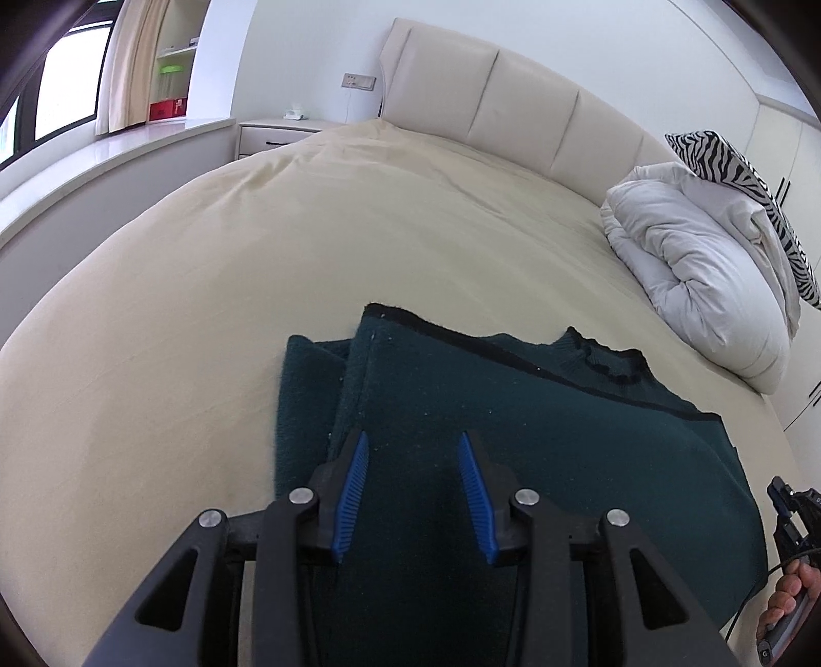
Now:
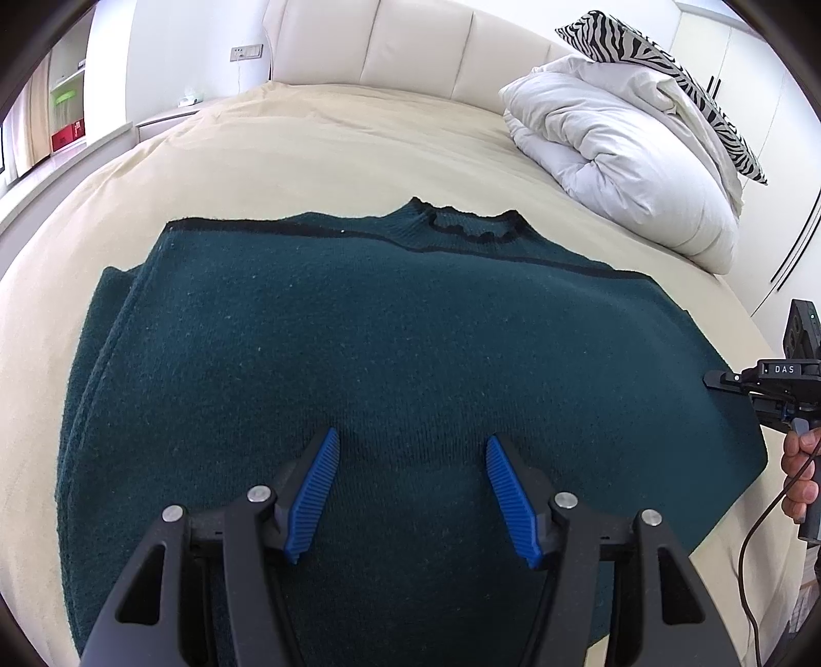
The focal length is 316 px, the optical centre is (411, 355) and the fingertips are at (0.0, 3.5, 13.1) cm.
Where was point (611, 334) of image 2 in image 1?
[696, 480]
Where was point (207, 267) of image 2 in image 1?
[437, 383]
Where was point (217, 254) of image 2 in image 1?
[443, 369]
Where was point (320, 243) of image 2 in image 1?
[519, 377]
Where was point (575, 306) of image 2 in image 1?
[678, 452]
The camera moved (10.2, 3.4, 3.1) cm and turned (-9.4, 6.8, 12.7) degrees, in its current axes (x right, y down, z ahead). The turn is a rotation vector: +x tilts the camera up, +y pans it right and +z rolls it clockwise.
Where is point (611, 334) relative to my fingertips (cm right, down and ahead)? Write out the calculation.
Match in image 1: (696, 480)
Lens distortion: too large to triangulate
Depth by eye ≈ 18.2 cm
Right of the camera ≈ 13.5 cm
Down from the camera ≈ -1.5 cm
Offset = (right, down, depth) − fingertips = (13.5, -1.5, 18.2) − (0.0, 3.5, 13.1) = (13.5, -5.0, 5.1) cm
Between the fingers? no
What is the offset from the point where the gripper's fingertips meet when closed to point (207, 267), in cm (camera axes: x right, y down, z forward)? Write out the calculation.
Match in image 1: (437, 383)
Lens distortion: too large to triangulate
Depth by eye ≈ 13.9 cm
Right of the camera ≈ -11.0 cm
Down from the camera ≈ -4.8 cm
Offset = (right, down, depth) − fingertips = (-11.0, -4.8, 13.9) − (0.0, 3.5, 13.1) = (-11.0, -8.3, 0.8) cm
Between the fingers? no
